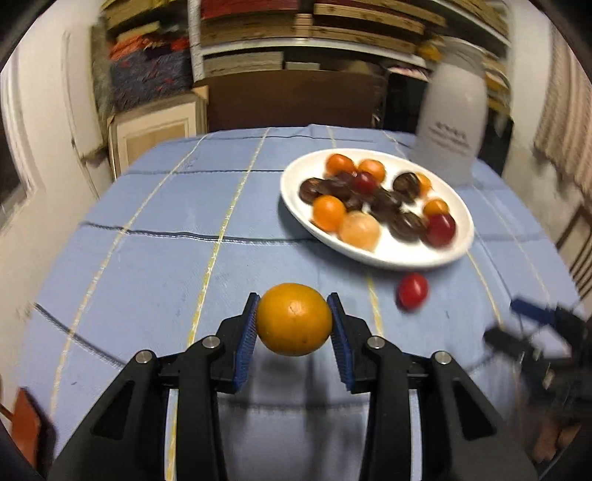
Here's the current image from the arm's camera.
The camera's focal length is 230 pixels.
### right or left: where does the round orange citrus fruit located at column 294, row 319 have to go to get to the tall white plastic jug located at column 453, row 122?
right

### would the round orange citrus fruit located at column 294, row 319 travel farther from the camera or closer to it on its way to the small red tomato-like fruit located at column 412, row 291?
farther

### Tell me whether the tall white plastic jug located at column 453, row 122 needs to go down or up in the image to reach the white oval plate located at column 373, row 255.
down

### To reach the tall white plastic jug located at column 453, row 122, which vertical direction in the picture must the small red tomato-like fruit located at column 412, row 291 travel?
up

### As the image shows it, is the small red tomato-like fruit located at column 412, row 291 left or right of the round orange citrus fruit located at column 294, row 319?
right

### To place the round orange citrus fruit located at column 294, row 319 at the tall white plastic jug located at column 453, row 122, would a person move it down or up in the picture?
up

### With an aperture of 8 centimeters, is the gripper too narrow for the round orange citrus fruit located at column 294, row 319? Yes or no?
No.

